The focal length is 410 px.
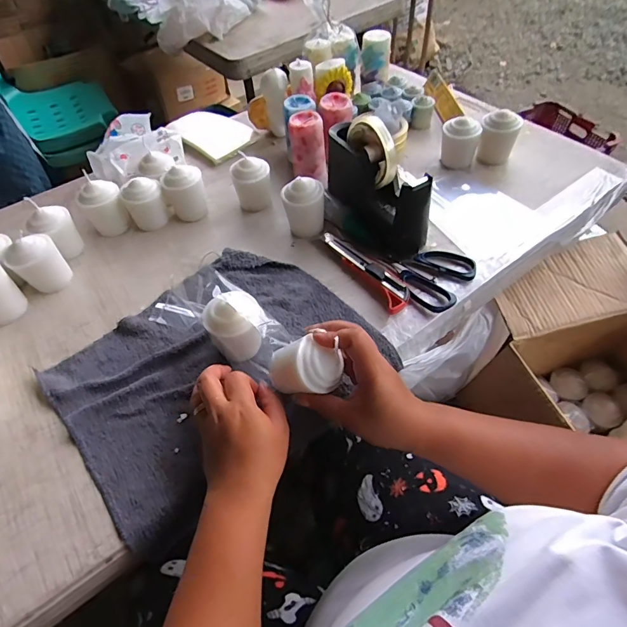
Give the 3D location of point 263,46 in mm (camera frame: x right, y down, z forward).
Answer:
(-124, -658, 1020)

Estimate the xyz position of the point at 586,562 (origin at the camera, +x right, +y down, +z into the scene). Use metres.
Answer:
(0.140, 0.128, 0.213)

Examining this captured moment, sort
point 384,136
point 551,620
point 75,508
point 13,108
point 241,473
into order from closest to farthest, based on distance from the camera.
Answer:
point 551,620
point 241,473
point 75,508
point 384,136
point 13,108

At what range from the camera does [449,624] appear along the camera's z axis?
0.714 feet

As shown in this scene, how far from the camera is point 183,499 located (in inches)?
14.78

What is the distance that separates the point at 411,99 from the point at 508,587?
719mm

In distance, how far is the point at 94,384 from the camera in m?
0.445

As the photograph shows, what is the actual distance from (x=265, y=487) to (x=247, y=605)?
8.2 centimetres

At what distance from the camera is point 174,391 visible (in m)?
0.438

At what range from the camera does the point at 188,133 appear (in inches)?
30.14

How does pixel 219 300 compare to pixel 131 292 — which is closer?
pixel 219 300

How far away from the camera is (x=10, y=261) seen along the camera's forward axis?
1.662ft

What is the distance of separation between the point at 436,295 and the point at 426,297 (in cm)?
1.4

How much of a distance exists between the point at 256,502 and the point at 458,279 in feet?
1.126

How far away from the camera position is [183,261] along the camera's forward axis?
1.846 ft

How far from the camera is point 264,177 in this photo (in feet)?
1.973

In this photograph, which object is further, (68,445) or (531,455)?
(68,445)

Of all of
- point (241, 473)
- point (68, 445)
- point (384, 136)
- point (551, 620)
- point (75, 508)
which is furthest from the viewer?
point (384, 136)

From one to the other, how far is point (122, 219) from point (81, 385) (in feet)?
0.874

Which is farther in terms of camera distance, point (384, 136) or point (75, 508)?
point (384, 136)

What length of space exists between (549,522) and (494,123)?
569 mm

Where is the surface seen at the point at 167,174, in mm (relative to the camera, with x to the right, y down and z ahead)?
(-204, -193, 575)

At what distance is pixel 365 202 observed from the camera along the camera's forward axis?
1.858 feet
